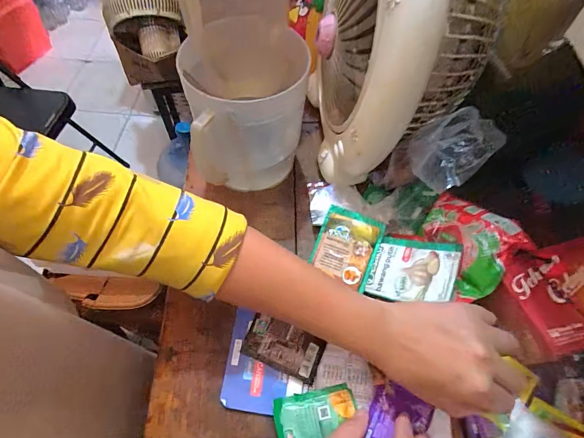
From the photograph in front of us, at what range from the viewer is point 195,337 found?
330 millimetres

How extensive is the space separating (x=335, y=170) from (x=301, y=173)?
0.06 metres

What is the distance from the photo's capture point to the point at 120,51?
988 mm

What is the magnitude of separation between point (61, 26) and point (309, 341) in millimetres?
2495

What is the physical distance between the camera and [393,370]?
0.26m

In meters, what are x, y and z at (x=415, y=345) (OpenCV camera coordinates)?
(0.093, 0.096, 0.254)

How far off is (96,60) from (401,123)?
217.0 centimetres

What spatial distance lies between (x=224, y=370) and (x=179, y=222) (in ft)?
0.53

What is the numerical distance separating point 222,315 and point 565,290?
1.002 ft

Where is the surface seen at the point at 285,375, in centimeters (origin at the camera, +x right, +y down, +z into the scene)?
(-0.7, 15.1, 31.3)

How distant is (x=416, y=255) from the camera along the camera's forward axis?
0.33 metres

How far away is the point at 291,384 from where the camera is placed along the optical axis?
12.19 inches

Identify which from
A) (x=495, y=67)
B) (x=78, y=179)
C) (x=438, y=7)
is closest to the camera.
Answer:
(x=78, y=179)

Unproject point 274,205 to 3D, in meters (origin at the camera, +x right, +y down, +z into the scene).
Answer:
(-0.022, -0.016, 0.411)

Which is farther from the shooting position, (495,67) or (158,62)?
(158,62)

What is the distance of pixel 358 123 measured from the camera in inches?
12.57

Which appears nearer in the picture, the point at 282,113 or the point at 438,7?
the point at 438,7

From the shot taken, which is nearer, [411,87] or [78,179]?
[78,179]

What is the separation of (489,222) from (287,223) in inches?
8.01

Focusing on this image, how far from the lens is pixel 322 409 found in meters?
0.30

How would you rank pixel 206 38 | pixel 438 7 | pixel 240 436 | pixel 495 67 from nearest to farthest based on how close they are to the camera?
pixel 438 7 → pixel 240 436 → pixel 495 67 → pixel 206 38

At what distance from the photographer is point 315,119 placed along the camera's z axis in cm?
48.1

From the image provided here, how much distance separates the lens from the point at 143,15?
2.996ft
